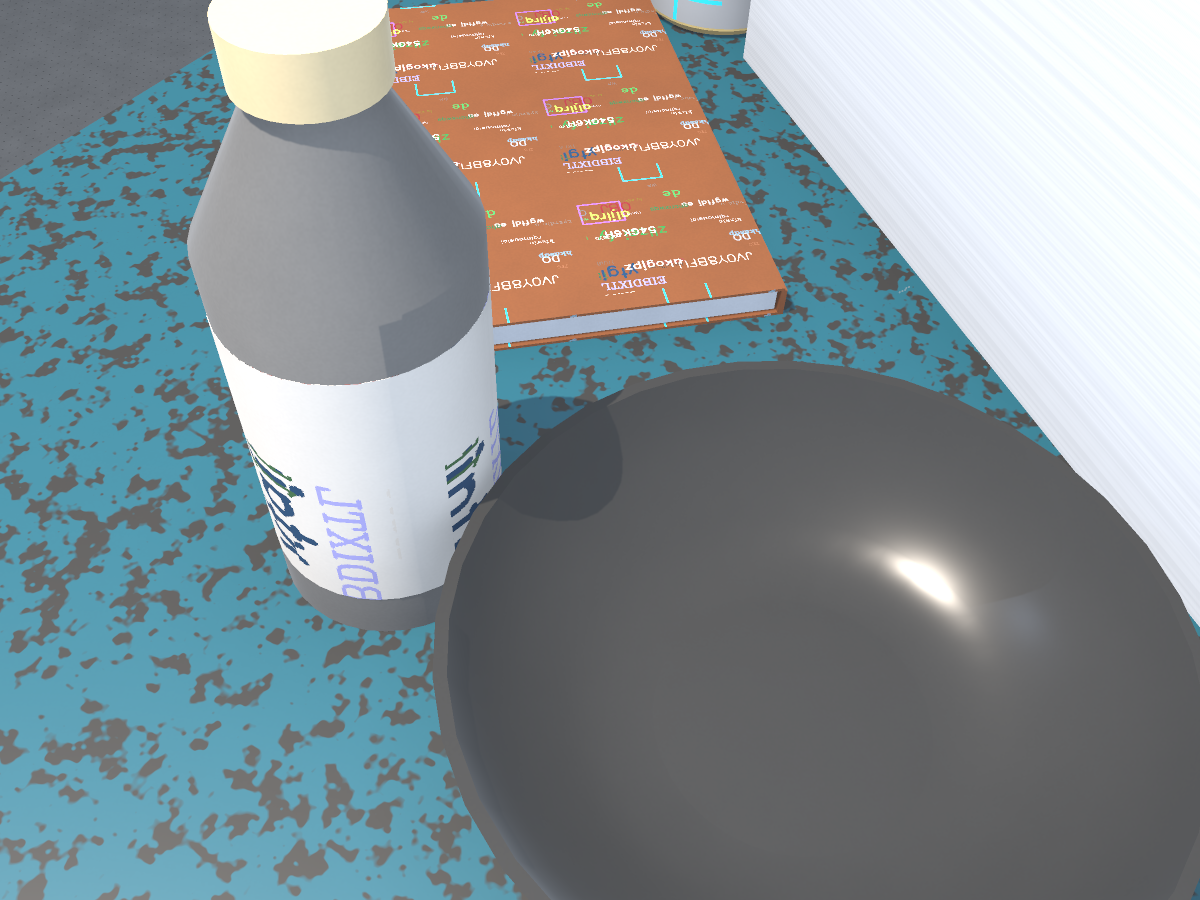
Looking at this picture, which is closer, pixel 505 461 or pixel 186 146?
pixel 505 461

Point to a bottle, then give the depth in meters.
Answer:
[347,308], 0.209 meters

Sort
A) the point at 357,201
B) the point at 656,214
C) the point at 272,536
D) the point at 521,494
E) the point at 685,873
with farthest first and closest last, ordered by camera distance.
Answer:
1. the point at 656,214
2. the point at 272,536
3. the point at 521,494
4. the point at 685,873
5. the point at 357,201

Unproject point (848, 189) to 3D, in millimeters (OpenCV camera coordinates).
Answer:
(91, -96, 417)

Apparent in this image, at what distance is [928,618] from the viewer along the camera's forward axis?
0.956ft

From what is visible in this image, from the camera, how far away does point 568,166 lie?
1.319 feet

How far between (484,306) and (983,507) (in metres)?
0.141

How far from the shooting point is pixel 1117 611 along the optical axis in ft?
0.867

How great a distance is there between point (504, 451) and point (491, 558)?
0.070 metres

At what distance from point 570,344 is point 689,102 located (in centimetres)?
12.8

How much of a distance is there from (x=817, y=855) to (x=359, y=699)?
114mm

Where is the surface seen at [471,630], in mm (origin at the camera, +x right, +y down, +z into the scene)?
(-29, 40, 254)

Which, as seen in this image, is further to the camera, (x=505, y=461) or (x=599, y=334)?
(x=599, y=334)

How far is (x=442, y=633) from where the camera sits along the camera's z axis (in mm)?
242

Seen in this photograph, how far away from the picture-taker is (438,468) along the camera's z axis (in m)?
0.250

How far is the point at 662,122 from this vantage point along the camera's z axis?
42.1cm

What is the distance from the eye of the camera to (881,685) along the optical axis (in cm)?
28.0

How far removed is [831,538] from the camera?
0.303 m
